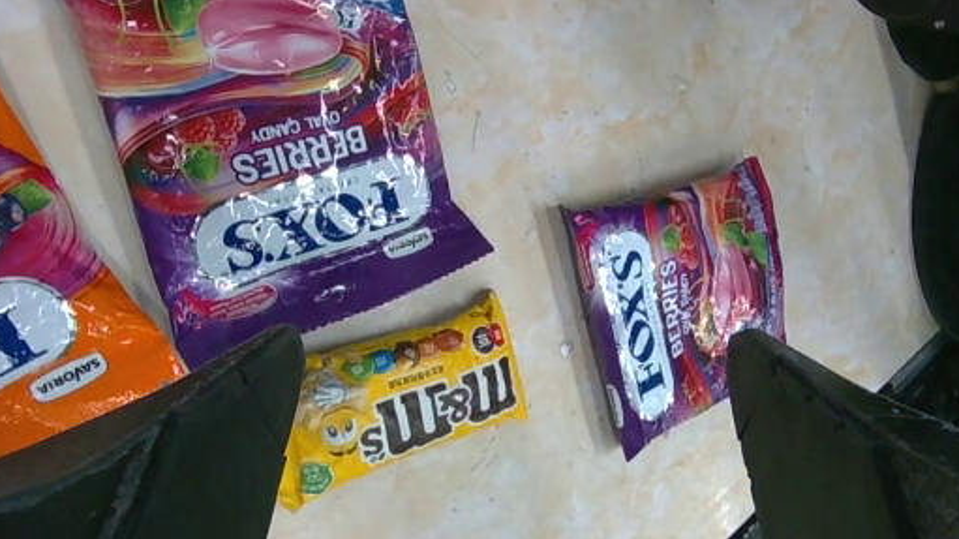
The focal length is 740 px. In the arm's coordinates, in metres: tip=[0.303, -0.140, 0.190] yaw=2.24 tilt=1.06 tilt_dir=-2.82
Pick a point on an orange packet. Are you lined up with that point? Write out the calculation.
Orange packet: pixel (27, 342)
Spot straight below the gripper: (296, 334)
Error right in the image ≈ -0.093 m
Error up in the image ≈ -0.002 m
Image right, in the arm's axes = (cos(yaw), sin(yaw)) = (cos(2.24), sin(2.24)) = (-0.620, 0.784)
Image up, in the arm's axes = (-sin(yaw), cos(yaw)) = (-0.784, -0.620)
Move = error right × image right + error up × image up = -0.093 × (-0.620, 0.784) + (-0.002) × (-0.784, -0.620) = (0.059, -0.072) m
New position = tip + move = (0.303, -0.140) + (0.059, -0.072) = (0.362, -0.212) m
Length of the move = √(0.059² + (-0.072)²) = 0.093 m
Lined up (within 0.02 m)? 0.093 ≥ 0.02, so no
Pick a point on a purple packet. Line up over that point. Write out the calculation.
Purple packet: pixel (678, 271)
Spot straight below the gripper: (296, 334)
Error right in the image ≈ 0.194 m
Error up in the image ≈ 0.031 m
Image right, in the arm's axes = (cos(yaw), sin(yaw)) = (cos(2.24), sin(2.24)) = (-0.620, 0.784)
Image up, in the arm's axes = (-sin(yaw), cos(yaw)) = (-0.784, -0.620)
Move = error right × image right + error up × image up = 0.194 × (-0.620, 0.784) + 0.031 × (-0.784, -0.620) = (-0.145, 0.133) m
New position = tip + move = (0.303, -0.140) + (-0.145, 0.133) = (0.158, -0.007) m
Length of the move = √((-0.145)² + 0.133²) = 0.197 m
Lined up already (within 0.02 m)? 0.197 ≥ 0.02, so no
